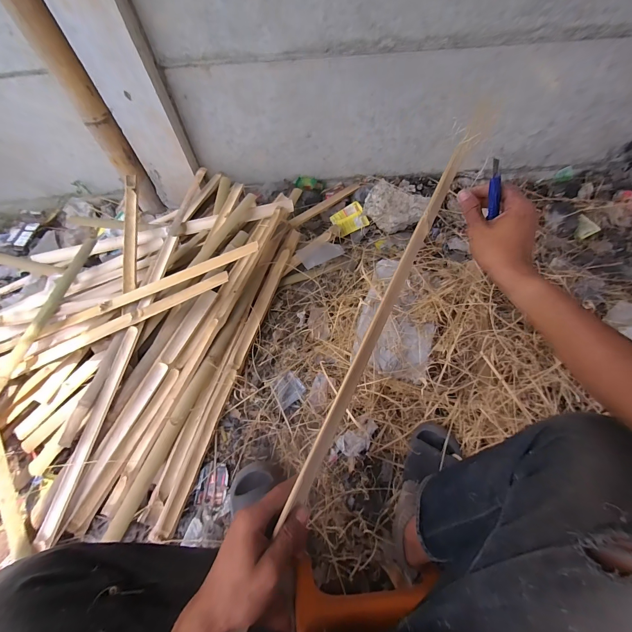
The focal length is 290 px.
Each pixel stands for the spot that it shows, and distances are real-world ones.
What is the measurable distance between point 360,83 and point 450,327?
0.76 metres

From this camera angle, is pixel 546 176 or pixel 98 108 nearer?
pixel 98 108

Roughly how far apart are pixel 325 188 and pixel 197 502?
110.9 cm

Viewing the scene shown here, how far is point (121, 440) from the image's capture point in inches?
27.73

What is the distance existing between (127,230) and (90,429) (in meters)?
0.57

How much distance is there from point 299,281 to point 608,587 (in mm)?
856

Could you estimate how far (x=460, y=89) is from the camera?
87.2cm

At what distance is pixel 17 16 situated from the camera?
664mm

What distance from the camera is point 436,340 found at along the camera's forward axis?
29.83 inches

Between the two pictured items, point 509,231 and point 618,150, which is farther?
point 618,150

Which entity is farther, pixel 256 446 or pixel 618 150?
pixel 618 150

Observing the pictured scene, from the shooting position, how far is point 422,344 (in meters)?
0.74

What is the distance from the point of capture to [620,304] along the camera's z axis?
840mm

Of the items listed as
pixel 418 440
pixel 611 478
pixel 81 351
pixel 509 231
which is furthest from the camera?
pixel 81 351

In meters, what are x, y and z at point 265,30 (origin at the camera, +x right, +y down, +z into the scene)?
(-0.134, -0.751, 0.759)

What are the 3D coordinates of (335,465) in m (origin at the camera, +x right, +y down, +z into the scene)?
(0.047, 0.363, 0.699)

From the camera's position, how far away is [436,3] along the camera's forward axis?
71.8 centimetres

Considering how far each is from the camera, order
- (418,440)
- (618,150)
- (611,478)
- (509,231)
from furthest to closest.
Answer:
(618,150) → (418,440) → (509,231) → (611,478)

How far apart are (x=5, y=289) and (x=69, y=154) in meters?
0.54

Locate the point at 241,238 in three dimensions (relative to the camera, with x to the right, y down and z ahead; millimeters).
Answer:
(-227, -237, 882)

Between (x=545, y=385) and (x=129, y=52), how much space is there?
1.32m

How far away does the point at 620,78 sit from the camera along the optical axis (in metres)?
0.85

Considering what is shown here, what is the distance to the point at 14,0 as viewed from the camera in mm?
647
